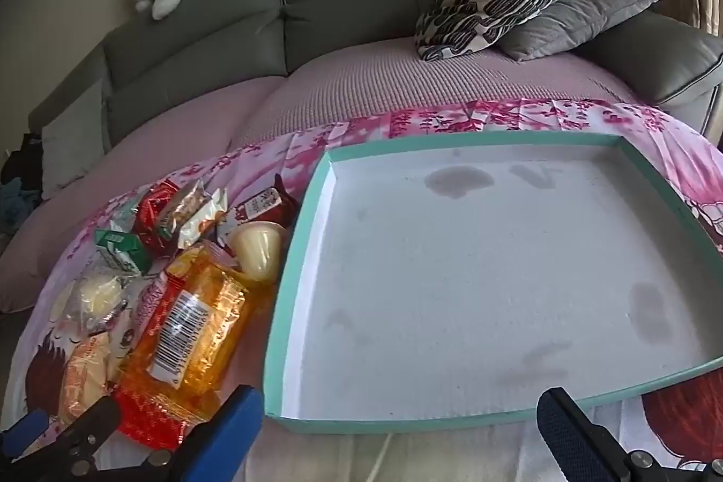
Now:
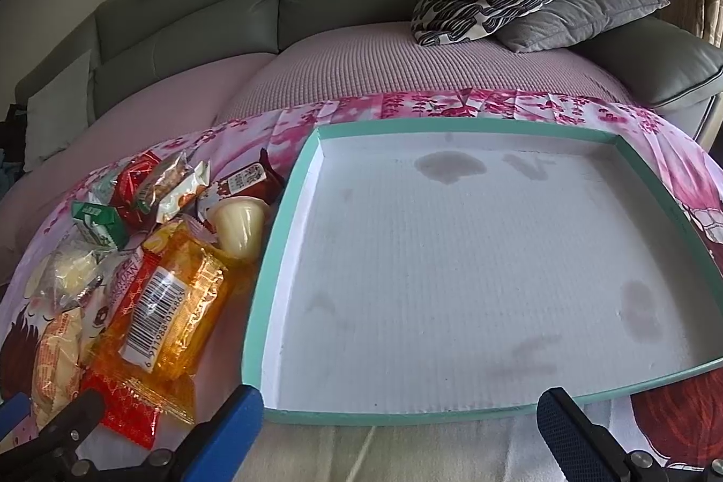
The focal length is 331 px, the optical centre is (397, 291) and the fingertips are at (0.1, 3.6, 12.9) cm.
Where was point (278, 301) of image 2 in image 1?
[298, 318]
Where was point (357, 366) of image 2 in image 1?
[374, 377]
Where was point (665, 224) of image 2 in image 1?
[672, 223]
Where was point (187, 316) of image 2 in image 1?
[211, 335]
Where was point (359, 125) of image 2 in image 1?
[369, 146]
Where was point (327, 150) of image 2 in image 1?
[339, 172]
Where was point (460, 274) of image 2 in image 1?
[472, 286]
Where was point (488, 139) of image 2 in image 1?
[495, 151]
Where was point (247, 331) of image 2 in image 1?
[268, 348]
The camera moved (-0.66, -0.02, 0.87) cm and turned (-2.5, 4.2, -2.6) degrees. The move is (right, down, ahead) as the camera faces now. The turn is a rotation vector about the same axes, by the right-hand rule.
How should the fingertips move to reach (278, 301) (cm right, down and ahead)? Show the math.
Match in image 1: (298, 318)
Lens distortion: small
Without the rotation = (298, 318) rotated by (2.5, -4.2, 2.6) degrees = (270, 299)
Parallax in x = 270 - 278 = -8 px, too small to triangulate
Estimated depth ~ 17.9 cm
Right of the camera ~ -6.7 cm
Down from the camera ~ 0.5 cm
From the fingertips = (right, down, depth) - fingertips = (-6.7, 0.5, 17.9) - (0.1, 3.6, 12.9) = (-6.8, -3.1, 5.0) cm
Between the fingers? no
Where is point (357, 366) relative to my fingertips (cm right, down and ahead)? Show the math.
Match in image 1: (374, 377)
Lens distortion: small
Without the rotation = (374, 377) rotated by (2.5, -4.2, 2.6) degrees = (346, 361)
Parallax in x = 346 - 357 = -11 px
Pixels from centre = 346 - 397 = -51 px
Depth = (focal length * move right - pixels from centre * move ahead) / parallax = (331 * (-0.66) - (-51) * 0.87) / (-11) = (-218.46 - (-44.37)) / (-11) = -174.09 / (-11) = 15.8 cm
Right of the camera ~ -2.0 cm
Down from the camera ~ 3.7 cm
From the fingertips = (right, down, depth) - fingertips = (-2.0, 3.7, 15.8) - (0.1, 3.6, 12.9) = (-2.1, 0.1, 2.9) cm
Between the fingers? no
